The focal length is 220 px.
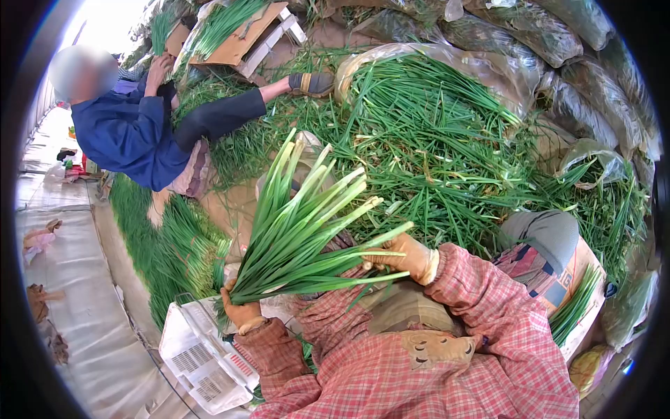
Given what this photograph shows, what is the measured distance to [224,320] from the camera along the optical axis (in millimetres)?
398

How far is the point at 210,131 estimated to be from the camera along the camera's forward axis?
1.999 feet

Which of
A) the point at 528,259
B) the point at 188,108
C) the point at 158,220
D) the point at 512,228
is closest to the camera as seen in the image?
the point at 528,259

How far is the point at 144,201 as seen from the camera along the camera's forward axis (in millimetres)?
1032

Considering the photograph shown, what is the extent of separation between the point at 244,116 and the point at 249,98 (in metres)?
0.069

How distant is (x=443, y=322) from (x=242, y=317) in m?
0.345

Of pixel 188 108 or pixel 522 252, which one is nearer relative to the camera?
pixel 522 252

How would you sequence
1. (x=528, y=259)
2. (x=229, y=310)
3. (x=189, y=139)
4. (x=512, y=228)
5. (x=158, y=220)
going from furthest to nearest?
(x=158, y=220) → (x=189, y=139) → (x=512, y=228) → (x=229, y=310) → (x=528, y=259)

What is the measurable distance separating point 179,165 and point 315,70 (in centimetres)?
70.1

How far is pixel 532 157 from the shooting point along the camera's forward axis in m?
0.588

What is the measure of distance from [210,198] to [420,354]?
105.3cm

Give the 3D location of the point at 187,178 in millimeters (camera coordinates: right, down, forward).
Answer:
(-668, -138, 739)

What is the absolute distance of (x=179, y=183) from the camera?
2.380ft

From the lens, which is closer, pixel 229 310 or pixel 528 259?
pixel 528 259

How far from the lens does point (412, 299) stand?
0.305 m

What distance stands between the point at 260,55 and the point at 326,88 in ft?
1.030

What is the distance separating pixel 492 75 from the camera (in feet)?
1.934

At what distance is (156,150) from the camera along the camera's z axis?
0.559 meters

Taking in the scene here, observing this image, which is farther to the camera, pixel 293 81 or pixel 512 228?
pixel 293 81

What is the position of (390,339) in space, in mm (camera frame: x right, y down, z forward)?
(64, 174, 245)

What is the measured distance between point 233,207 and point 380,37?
1004 mm

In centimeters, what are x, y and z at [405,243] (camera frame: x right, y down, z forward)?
(8.9, 4.7, 29.3)

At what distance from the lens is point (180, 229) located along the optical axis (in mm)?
740
